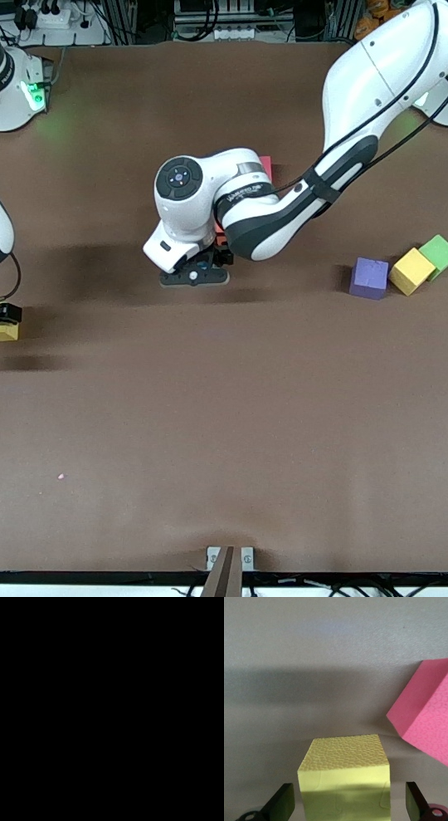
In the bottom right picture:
How far would my fingertips travel in a straight line to get to the yellow block at x=344, y=786?
Options: 0.07m | 0.04m
0.04m
